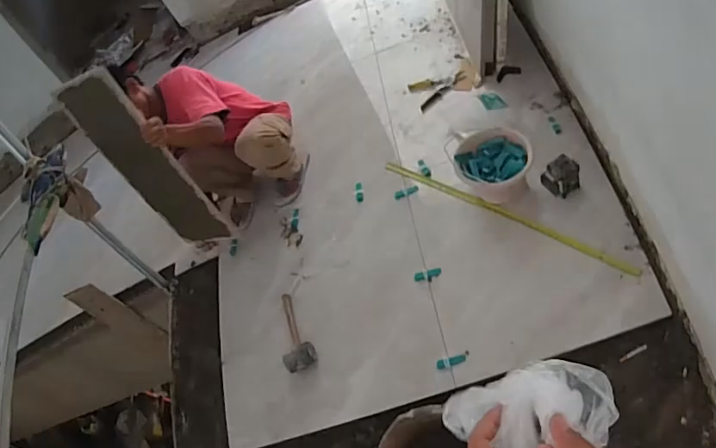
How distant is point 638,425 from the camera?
118.3cm

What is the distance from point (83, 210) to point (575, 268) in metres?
1.557

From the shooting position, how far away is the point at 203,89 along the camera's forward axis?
63.37 inches

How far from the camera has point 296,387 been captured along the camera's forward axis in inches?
61.73

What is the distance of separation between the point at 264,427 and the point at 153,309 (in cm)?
94.2

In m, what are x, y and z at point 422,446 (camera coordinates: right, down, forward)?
(0.138, 0.524, 1.176)

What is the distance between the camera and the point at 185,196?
1594mm

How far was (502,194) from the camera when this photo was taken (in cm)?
157.8

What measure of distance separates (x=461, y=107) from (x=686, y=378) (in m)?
1.186

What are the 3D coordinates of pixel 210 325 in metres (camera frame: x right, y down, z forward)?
(-0.528, 0.333, 1.790)

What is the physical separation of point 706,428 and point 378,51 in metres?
1.918

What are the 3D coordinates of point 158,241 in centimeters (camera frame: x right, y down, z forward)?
(-86.4, 4.7, 217.4)

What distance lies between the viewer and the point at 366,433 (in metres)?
1.435

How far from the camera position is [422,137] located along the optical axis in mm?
1904

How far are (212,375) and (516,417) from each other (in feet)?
4.762

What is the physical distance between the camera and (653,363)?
1231mm

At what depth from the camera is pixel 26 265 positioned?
1.266 m
